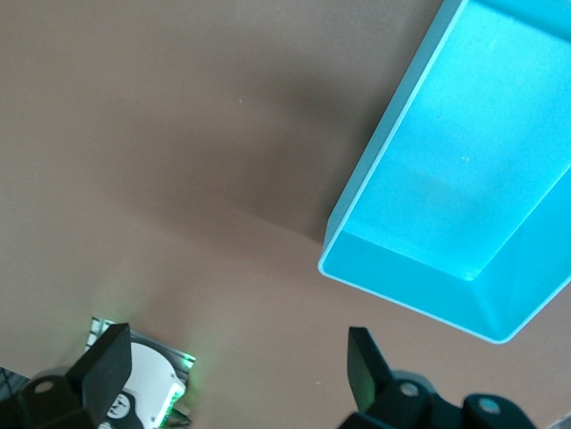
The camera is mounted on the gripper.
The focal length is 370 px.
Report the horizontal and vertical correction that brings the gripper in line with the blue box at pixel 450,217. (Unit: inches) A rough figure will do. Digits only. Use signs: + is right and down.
10, 0
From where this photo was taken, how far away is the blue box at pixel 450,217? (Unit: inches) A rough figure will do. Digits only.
19
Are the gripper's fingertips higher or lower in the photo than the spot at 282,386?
higher
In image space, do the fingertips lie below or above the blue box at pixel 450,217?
below
